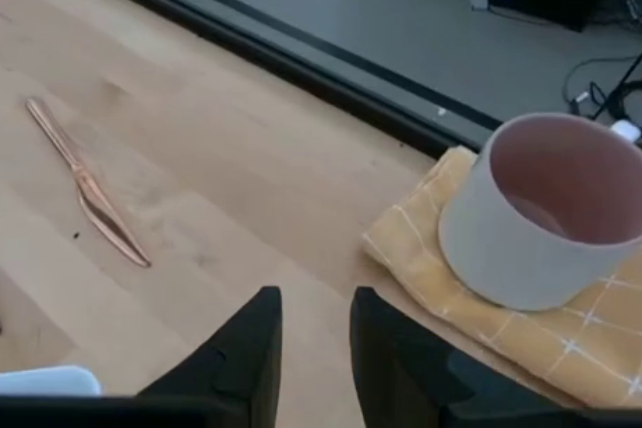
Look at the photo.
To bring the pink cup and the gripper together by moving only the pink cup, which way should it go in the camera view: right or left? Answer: left
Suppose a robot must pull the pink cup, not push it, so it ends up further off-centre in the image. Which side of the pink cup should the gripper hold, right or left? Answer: right
